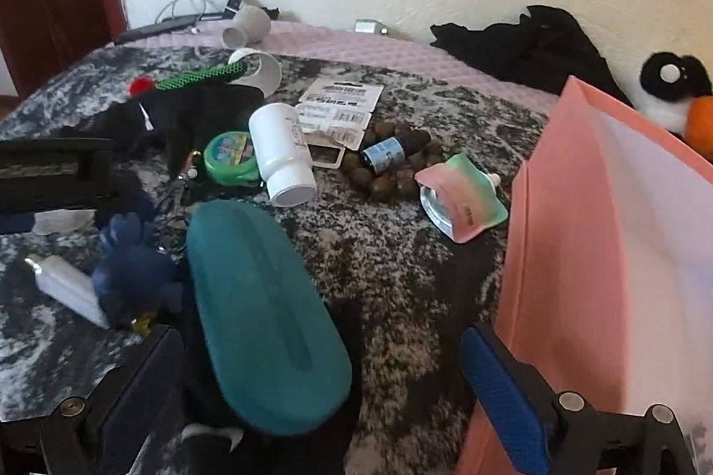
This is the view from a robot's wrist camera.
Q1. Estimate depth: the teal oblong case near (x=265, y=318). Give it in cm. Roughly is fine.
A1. 17 centimeters.

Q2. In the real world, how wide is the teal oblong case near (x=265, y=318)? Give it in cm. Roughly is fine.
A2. 6 centimeters.

